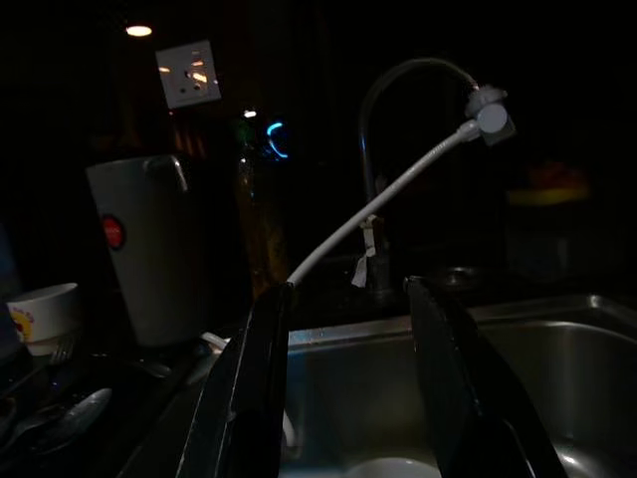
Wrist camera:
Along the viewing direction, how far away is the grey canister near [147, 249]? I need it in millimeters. 503 millimeters.
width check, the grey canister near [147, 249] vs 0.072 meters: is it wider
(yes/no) Yes.
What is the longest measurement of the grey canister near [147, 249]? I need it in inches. 9.4 inches.
